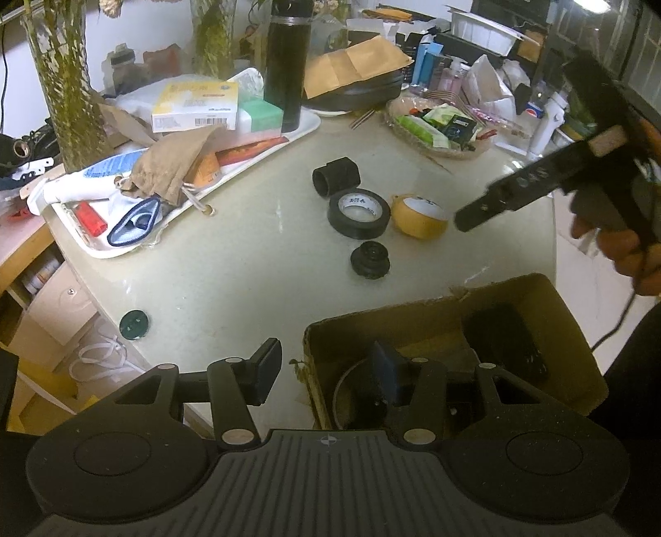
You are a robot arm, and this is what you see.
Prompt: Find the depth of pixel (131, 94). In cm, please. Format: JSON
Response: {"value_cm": 35.0}

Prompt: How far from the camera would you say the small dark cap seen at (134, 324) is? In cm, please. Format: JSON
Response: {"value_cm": 23.7}

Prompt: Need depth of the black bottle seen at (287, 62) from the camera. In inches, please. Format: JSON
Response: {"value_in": 14.8}

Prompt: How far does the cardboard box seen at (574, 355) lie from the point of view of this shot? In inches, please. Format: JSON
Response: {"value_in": 7.9}

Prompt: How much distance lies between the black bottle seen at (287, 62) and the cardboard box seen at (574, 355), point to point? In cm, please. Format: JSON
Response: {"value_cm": 51.1}

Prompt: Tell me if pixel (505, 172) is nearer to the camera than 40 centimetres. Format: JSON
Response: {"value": false}

